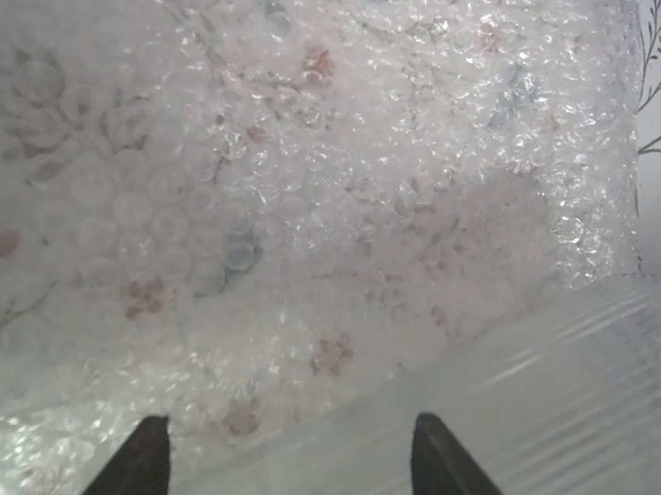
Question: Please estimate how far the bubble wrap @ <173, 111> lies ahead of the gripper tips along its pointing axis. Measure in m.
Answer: 0.060 m

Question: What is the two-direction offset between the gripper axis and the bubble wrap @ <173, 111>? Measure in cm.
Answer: left 3.8 cm and up 5.0 cm

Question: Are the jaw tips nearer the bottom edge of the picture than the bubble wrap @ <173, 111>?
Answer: yes

